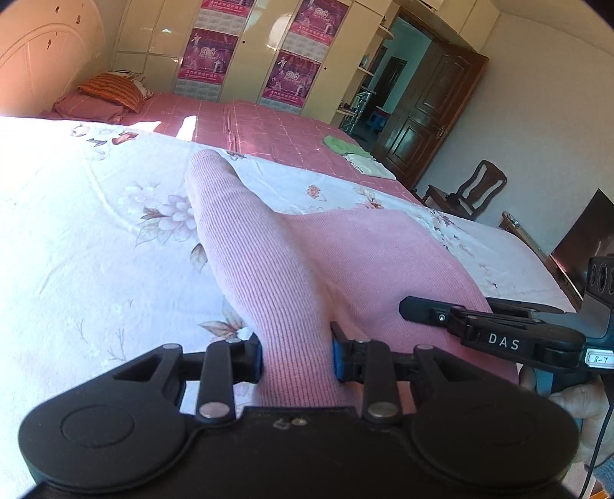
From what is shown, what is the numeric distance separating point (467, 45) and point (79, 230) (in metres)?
3.529

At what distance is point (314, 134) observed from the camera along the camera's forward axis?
1.628 m

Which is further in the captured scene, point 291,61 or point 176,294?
point 291,61

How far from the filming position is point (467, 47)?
6.645 feet

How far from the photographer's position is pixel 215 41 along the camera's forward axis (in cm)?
164.5

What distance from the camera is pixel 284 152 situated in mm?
1194

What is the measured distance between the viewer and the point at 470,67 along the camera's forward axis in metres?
2.091

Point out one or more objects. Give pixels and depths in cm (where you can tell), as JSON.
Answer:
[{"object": "chair", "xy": [472, 192], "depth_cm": 238.1}, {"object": "pink ribbed knit garment", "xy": [307, 269]}, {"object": "floral bedsheet", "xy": [96, 250], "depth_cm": 22.1}, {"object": "door", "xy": [434, 119], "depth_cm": 265.4}, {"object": "TV", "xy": [583, 246]}]

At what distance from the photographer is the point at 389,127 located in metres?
3.292

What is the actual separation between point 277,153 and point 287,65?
143.1 centimetres

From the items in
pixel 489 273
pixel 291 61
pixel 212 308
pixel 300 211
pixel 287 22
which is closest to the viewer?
pixel 212 308

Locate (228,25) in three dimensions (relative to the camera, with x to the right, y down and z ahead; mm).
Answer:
(-550, -1800, 1570)

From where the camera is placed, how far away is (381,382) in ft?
0.233

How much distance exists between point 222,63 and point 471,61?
250.3 cm

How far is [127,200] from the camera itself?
27.9 cm

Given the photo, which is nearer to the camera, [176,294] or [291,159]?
[176,294]

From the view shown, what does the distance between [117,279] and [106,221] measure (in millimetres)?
79

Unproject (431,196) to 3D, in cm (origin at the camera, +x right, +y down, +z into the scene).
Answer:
(122.7, -60.6, 243.7)
